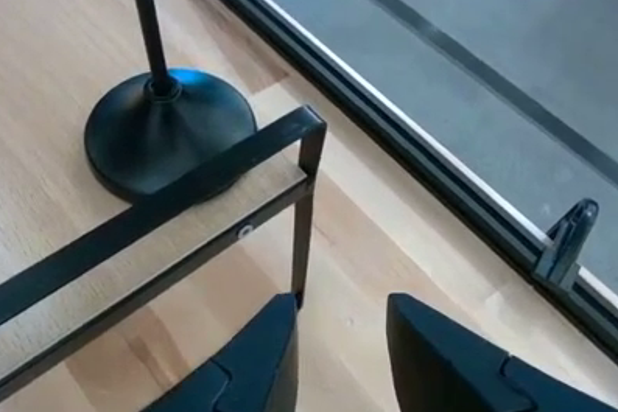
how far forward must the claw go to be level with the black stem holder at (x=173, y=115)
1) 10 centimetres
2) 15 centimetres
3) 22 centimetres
1

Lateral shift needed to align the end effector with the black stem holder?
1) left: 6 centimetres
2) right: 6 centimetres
1

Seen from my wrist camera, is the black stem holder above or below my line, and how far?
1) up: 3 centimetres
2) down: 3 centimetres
1

